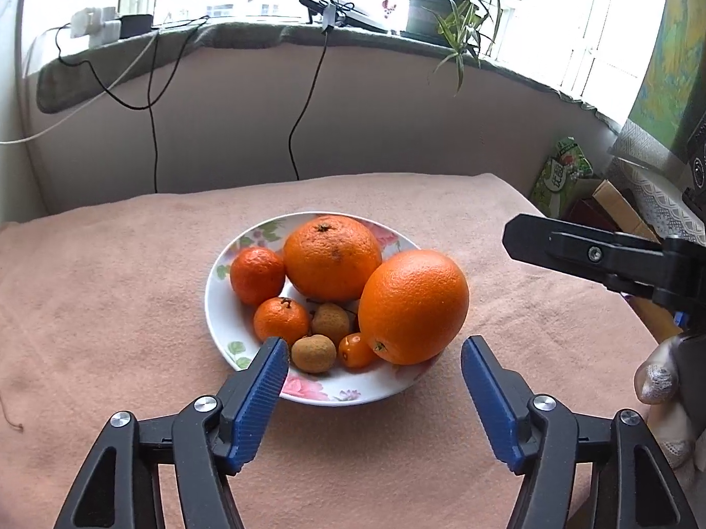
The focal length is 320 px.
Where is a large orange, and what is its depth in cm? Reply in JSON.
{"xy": [413, 305], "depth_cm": 16.2}
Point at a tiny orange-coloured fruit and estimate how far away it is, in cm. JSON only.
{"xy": [279, 317], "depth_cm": 18.7}
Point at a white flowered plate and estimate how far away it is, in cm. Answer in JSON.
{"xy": [342, 386], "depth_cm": 17.4}
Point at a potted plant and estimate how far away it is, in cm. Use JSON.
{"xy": [451, 9], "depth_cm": 39.1}
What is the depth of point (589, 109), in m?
0.69
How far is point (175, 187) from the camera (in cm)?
42.8
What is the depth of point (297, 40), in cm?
36.9
